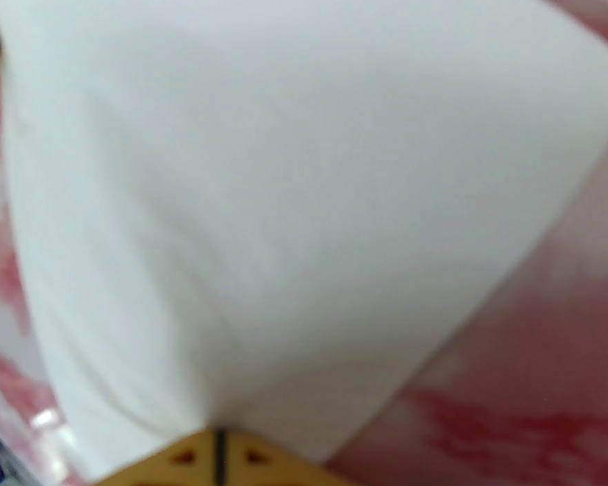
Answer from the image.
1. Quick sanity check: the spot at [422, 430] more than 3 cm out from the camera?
Yes
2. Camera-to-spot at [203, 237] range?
7.7 cm
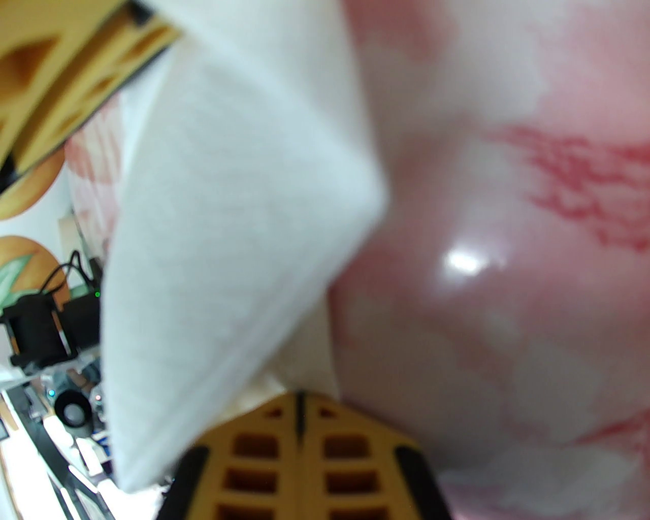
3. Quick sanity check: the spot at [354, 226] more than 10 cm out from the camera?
No
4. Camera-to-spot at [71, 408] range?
67.5 cm
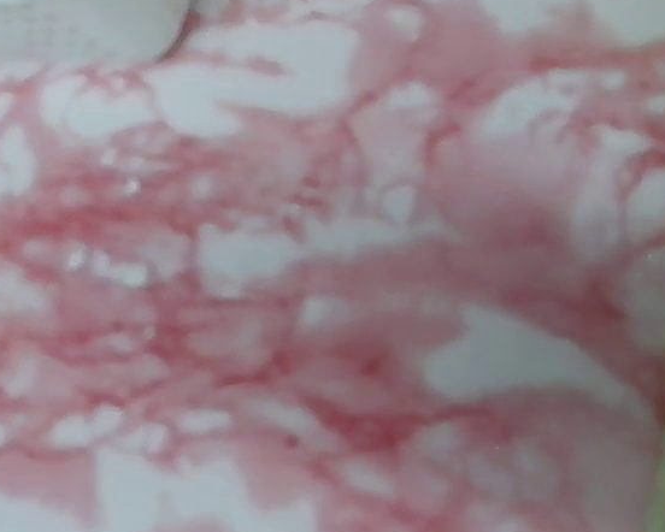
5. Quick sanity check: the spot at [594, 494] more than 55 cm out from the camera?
No
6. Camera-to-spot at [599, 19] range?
28.0 cm
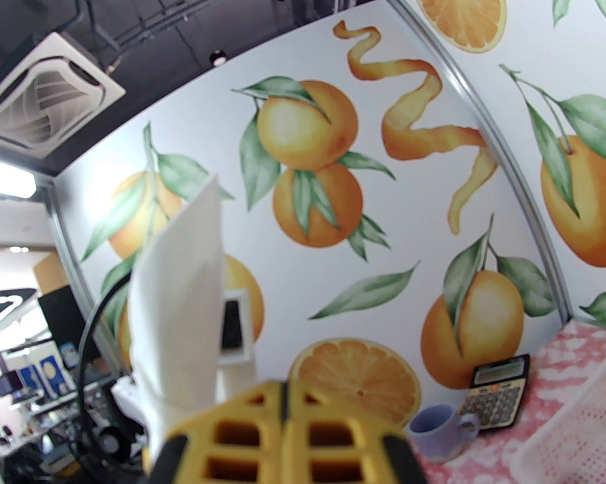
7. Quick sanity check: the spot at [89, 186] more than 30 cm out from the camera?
Yes
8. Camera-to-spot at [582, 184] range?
48.7 cm
